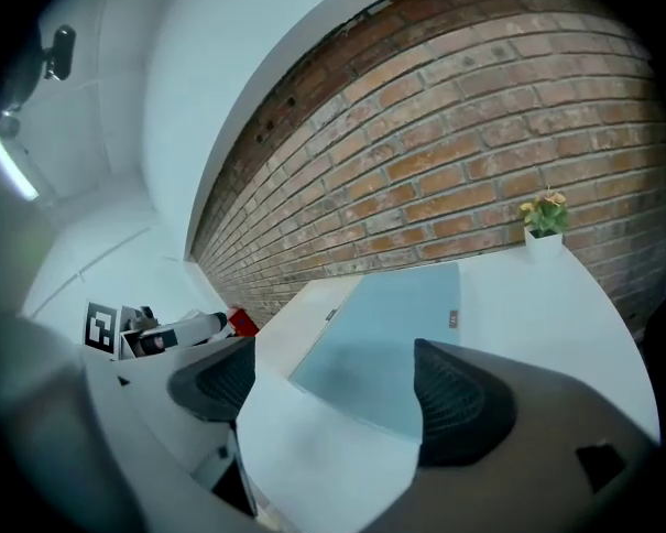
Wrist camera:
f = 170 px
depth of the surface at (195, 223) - 41.2in
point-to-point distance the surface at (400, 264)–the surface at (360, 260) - 5.4in
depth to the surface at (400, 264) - 19.9in
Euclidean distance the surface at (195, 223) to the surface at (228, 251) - 14.1in
